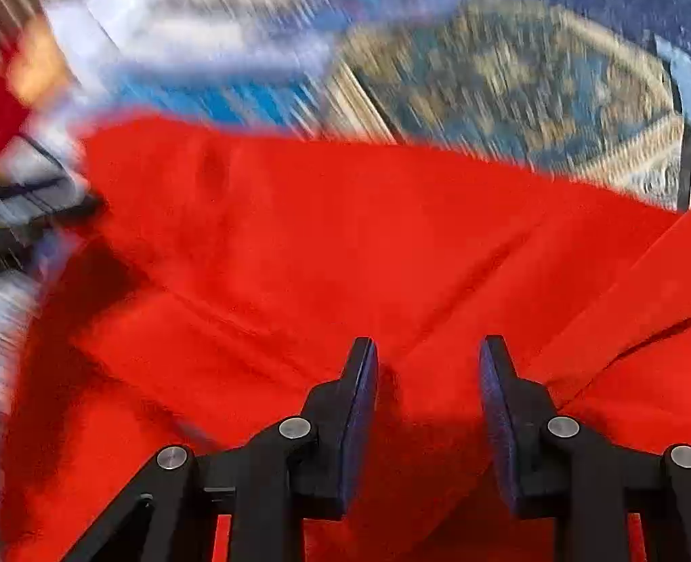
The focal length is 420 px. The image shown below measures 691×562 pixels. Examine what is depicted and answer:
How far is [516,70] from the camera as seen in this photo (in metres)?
0.209

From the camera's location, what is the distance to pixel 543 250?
15.0 cm

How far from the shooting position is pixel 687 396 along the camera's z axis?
12.1cm

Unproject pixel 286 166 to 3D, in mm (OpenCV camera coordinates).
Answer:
(-31, -57, 204)

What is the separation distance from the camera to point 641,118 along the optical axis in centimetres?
18.0

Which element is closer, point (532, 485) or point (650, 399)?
point (532, 485)

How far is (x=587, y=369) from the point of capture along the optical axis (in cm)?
13.1

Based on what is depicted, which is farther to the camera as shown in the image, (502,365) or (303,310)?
(303,310)

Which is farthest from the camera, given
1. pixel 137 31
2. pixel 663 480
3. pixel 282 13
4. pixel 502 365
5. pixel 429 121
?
pixel 137 31

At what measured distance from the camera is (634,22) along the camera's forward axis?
22.9cm

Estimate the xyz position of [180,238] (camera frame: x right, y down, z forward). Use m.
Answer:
(-0.086, -0.020, 0.203)

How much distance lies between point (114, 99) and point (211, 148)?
0.794ft

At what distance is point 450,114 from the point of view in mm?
217

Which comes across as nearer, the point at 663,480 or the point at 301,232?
the point at 663,480

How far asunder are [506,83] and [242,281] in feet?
0.597

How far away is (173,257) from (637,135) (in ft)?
0.853

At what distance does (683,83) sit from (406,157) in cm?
22.9

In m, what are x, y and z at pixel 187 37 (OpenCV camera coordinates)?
(-0.187, -0.254, 0.376)

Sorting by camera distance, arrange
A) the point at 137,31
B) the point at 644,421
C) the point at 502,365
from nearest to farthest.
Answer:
the point at 502,365
the point at 644,421
the point at 137,31

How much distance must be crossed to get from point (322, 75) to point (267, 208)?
0.443ft

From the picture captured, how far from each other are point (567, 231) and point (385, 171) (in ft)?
0.283

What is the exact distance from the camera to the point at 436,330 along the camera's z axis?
15.4 centimetres

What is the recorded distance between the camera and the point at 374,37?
257mm
